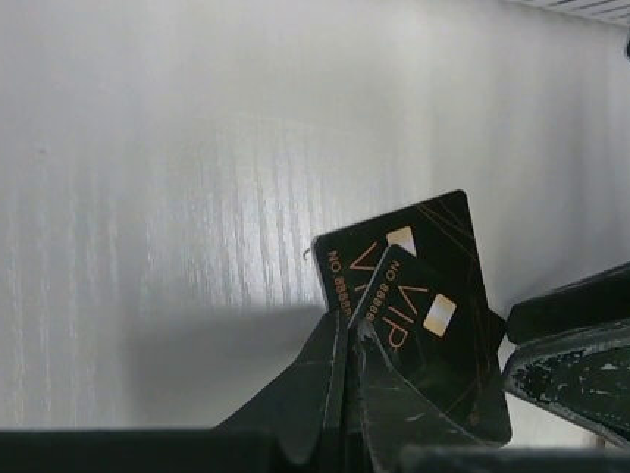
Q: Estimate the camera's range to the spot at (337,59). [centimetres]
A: About 14.9 centimetres from the camera.
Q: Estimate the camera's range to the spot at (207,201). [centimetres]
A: About 13.5 centimetres from the camera.
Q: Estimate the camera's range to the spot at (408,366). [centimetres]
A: About 16.3 centimetres from the camera.
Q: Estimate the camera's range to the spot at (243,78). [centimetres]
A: About 13.8 centimetres from the camera.
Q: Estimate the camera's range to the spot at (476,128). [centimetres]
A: About 17.2 centimetres from the camera.
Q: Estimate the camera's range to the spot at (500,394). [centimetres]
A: About 17.9 centimetres from the camera.
